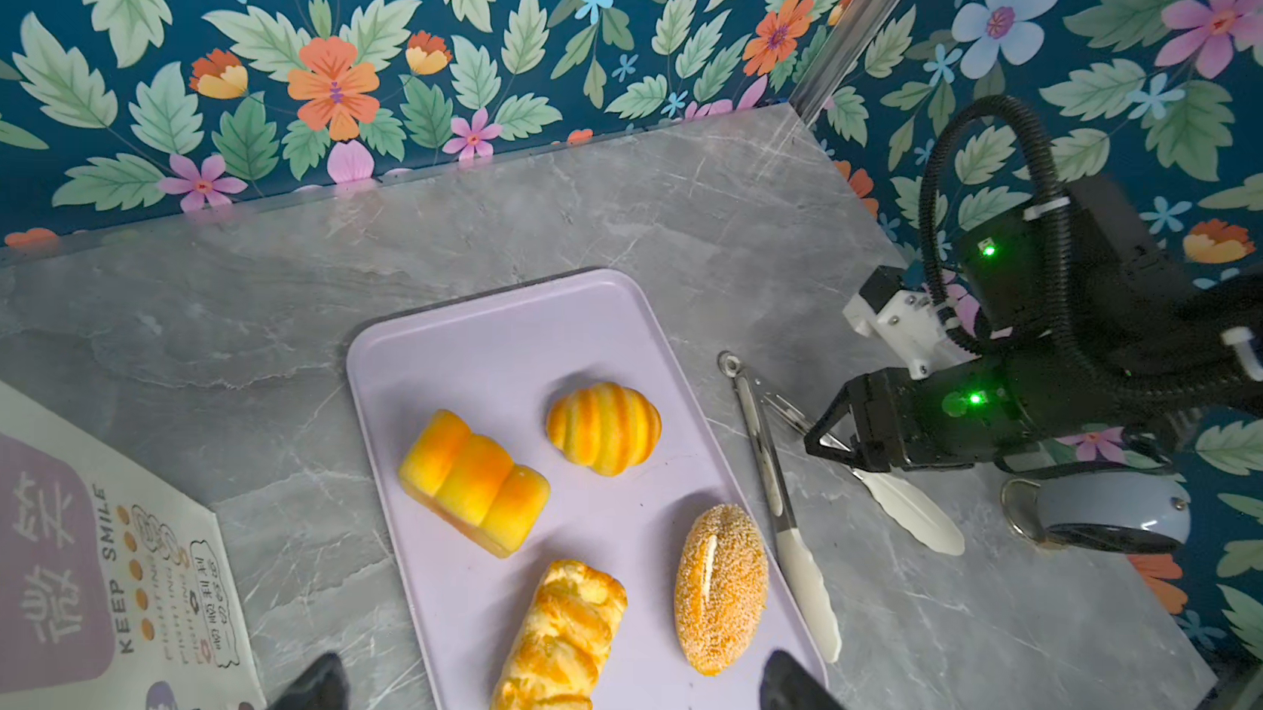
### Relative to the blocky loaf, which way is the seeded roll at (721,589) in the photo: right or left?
right

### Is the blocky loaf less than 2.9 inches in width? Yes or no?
yes

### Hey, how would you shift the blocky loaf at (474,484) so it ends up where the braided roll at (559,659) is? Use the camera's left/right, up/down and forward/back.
right by 2.1 inches, then down by 4.0 inches, then back by 0.1 inches

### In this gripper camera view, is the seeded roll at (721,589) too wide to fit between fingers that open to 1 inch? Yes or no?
yes

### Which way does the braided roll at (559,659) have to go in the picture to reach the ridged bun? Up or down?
up

